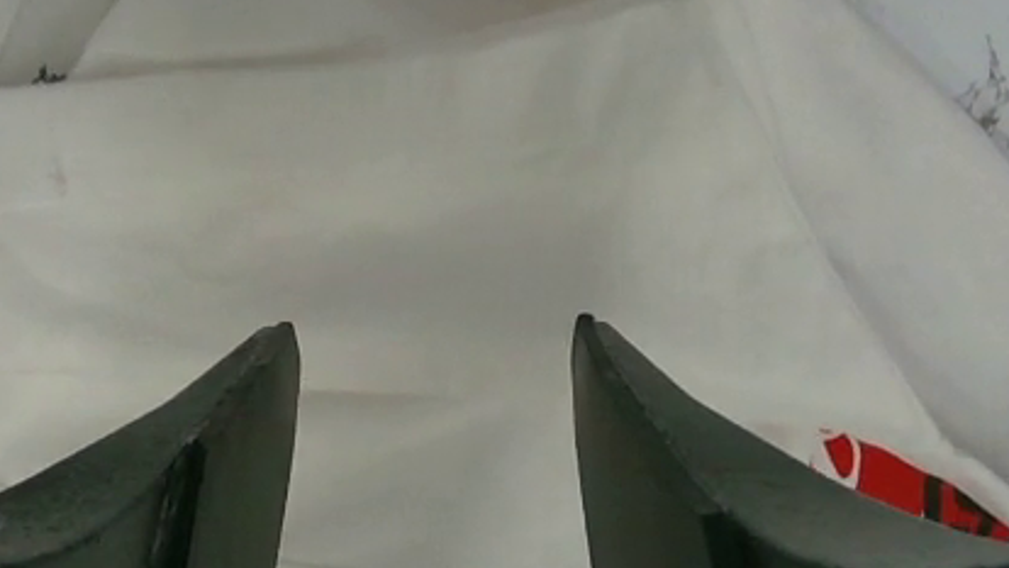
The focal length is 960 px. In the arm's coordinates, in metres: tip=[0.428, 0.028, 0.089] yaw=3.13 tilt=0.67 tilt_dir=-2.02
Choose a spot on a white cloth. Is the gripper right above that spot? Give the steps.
White cloth: at (444, 76)
Where the gripper would land: (329, 225)
Gap right in the picture ≈ 0.028 m
Gap up in the picture ≈ 0.032 m
Picture right, in the arm's axes = (cos(yaw), sin(yaw)) = (cos(3.13), sin(3.13)) = (-1.000, 0.012)
Picture up, in the arm's axes = (-sin(yaw), cos(yaw)) = (-0.012, -1.000)
Move = gap right · picture right + gap up · picture up = 0.028 · (-1.000, 0.012) + 0.032 · (-0.012, -1.000) = (-0.028, -0.032) m
Goal = tip + move = (0.428, 0.028) + (-0.028, -0.032) = (0.400, -0.004) m
Distance to move = √((-0.028)² + (-0.032)²) = 0.043 m
Lined up (within 0.02 m)? 0.043 ≥ 0.02, so no
